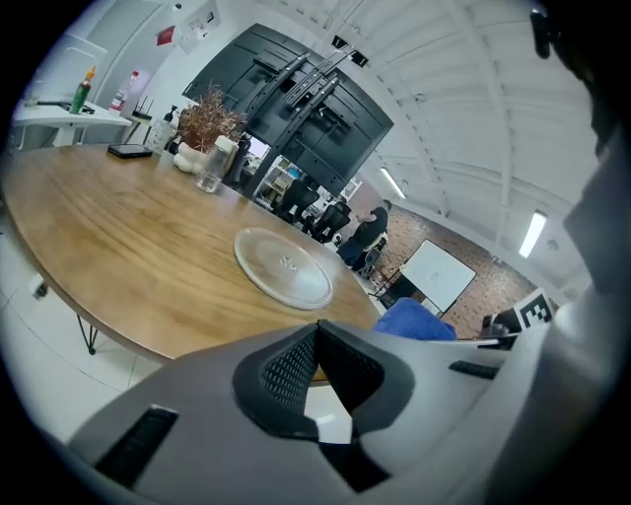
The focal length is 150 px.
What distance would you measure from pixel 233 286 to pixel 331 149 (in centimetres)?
88.7

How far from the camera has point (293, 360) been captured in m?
0.07

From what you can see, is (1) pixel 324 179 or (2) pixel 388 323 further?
(1) pixel 324 179

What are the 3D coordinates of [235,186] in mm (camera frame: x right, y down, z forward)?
(-1080, -867, 1746)

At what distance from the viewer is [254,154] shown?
222.0 centimetres

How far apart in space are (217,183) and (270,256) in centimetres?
29.3

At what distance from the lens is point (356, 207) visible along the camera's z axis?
381.4 cm

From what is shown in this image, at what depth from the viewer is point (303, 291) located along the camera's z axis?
0.28 m

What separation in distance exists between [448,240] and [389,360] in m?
4.16

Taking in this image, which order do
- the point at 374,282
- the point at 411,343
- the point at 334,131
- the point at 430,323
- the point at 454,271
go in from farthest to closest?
the point at 374,282 → the point at 454,271 → the point at 334,131 → the point at 430,323 → the point at 411,343

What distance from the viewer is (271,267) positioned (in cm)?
28.0

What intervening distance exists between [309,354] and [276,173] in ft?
10.94

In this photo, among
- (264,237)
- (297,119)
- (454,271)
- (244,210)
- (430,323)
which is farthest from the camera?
(454,271)

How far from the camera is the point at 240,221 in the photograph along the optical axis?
355mm

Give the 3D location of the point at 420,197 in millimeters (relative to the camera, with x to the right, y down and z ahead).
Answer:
(2817, -1473, 3427)

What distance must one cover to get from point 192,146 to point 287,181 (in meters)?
2.88

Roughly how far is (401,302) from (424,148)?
10.736 feet

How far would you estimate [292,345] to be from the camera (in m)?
0.07

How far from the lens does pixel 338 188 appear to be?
34.05 inches

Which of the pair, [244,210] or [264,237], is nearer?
[264,237]

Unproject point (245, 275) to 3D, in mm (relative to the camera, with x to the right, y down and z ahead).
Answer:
(-113, 38, 221)

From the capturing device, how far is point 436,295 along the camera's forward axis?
2139 mm

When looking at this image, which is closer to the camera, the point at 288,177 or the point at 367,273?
the point at 288,177
